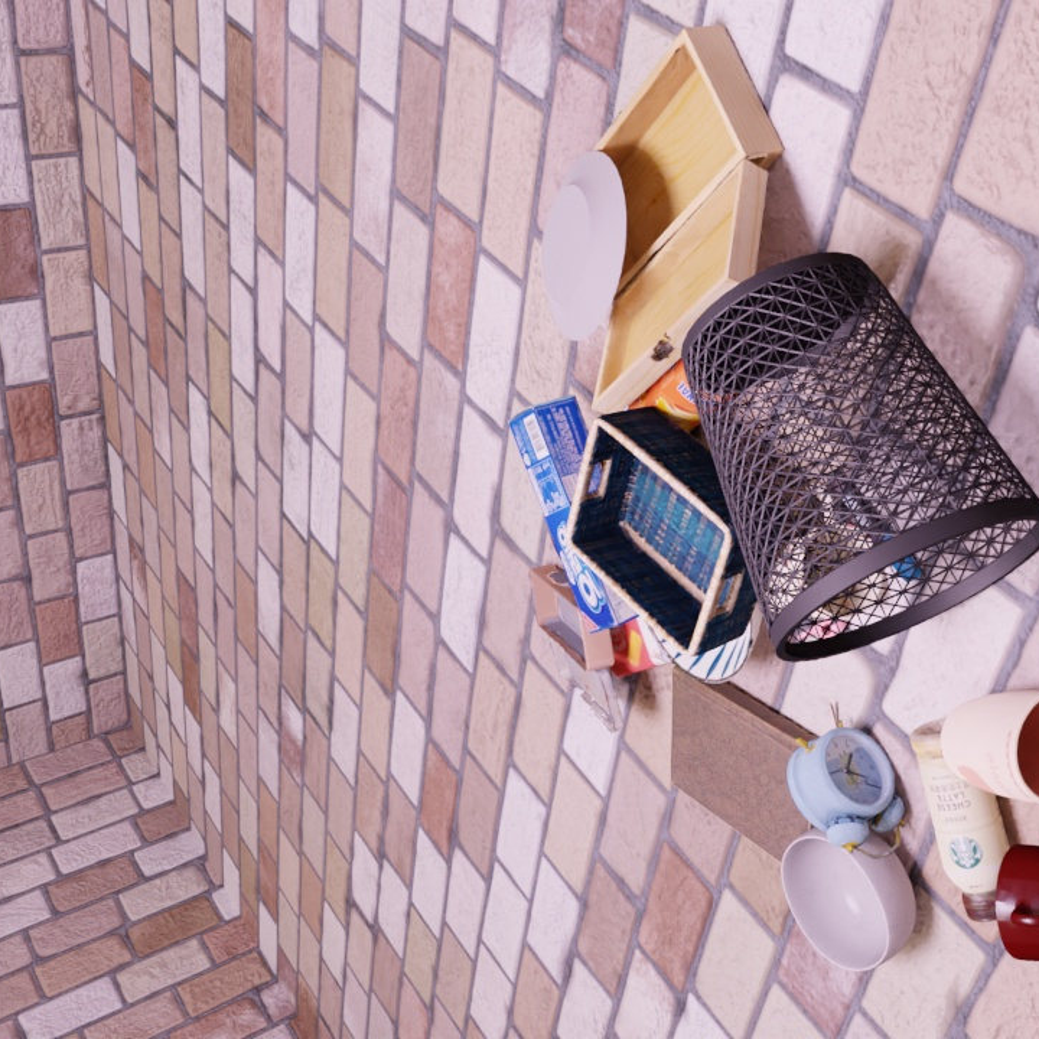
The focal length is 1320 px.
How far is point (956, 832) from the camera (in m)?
1.052
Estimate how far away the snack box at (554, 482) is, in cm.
128.3
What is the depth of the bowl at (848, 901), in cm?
120.9
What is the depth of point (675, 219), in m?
1.112
